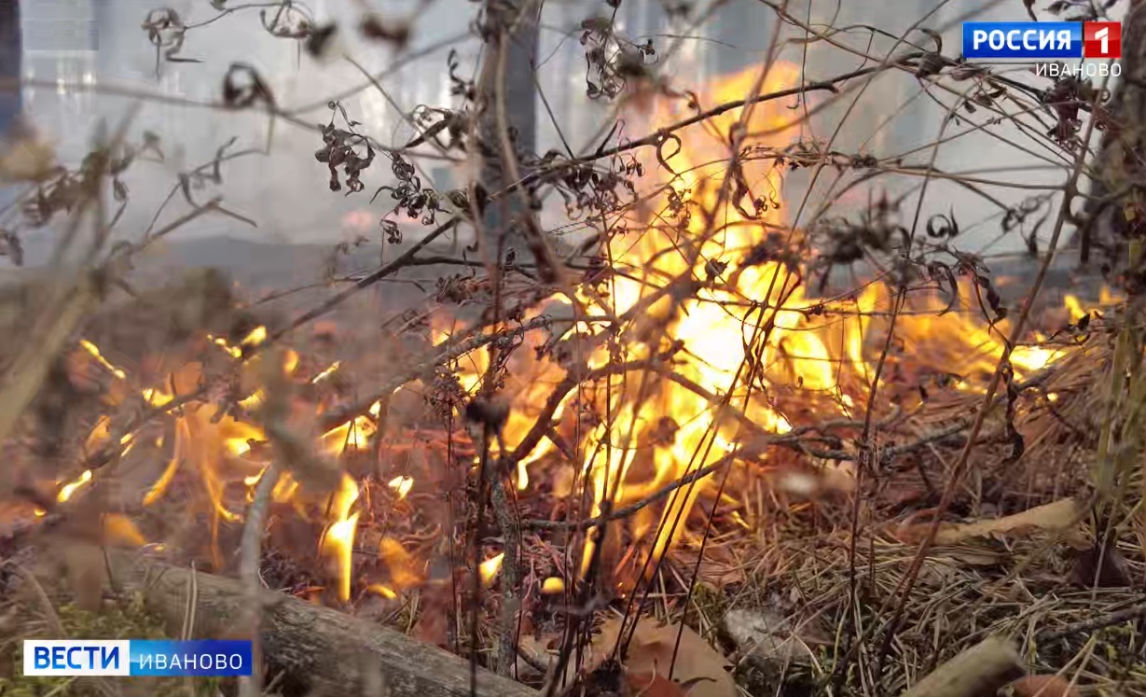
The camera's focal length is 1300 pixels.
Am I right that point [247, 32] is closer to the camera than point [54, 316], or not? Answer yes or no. no
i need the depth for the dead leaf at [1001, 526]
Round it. 92 cm
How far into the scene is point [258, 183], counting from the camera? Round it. 101 cm
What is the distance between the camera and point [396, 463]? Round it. 98 cm
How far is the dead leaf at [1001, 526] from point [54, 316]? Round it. 64 cm
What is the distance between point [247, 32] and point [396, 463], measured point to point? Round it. 34 cm
